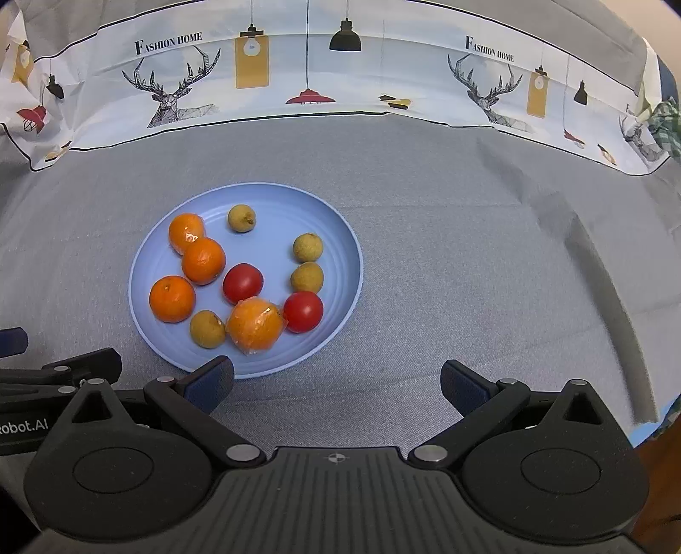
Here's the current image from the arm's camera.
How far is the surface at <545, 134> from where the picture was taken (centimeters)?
Approx. 52.8 centimeters

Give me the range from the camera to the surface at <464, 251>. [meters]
Approx. 0.307 meters

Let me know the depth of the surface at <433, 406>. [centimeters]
Approx. 21.6 centimeters

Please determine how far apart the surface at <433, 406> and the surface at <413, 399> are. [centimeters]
Approx. 1.6 centimeters

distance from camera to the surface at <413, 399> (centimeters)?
Approx. 21.9 centimeters

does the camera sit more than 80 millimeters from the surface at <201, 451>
No

